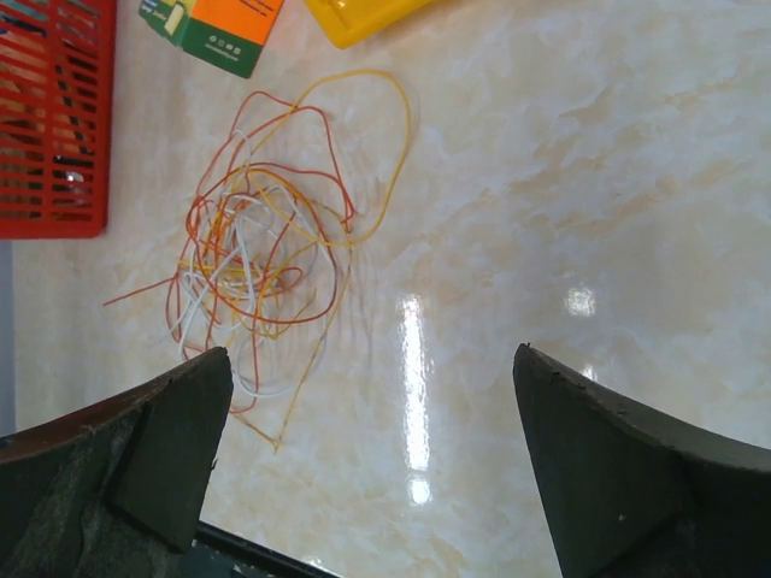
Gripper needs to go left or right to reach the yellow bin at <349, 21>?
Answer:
left
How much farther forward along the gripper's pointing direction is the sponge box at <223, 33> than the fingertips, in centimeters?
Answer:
30.2
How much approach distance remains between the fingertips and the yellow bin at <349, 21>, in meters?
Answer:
0.237
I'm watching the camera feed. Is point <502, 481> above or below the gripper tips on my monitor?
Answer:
below
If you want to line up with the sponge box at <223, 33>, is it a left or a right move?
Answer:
left
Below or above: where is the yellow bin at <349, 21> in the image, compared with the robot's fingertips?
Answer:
above
